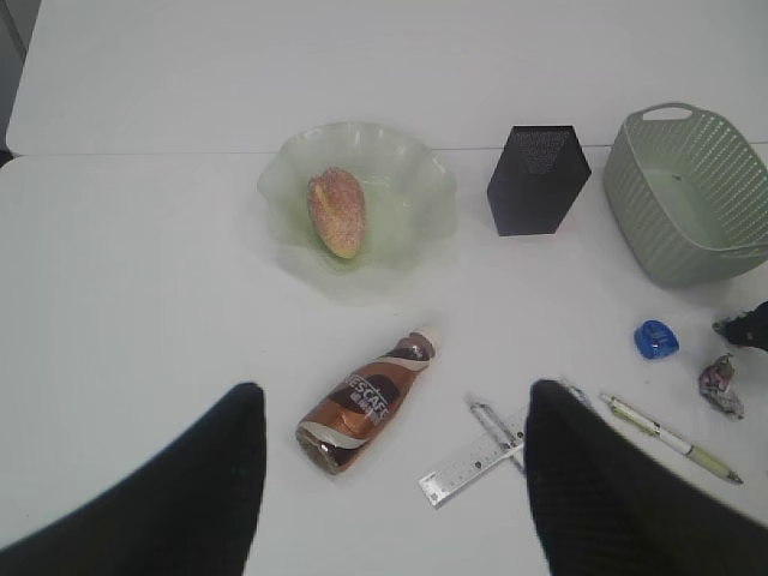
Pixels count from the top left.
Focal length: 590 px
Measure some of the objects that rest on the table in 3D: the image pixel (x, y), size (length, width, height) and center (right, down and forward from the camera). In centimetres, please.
blue bottle cap: [654, 340], [3.9, 3.3, 2.0], [28.7, 5.7, 63.6] cm

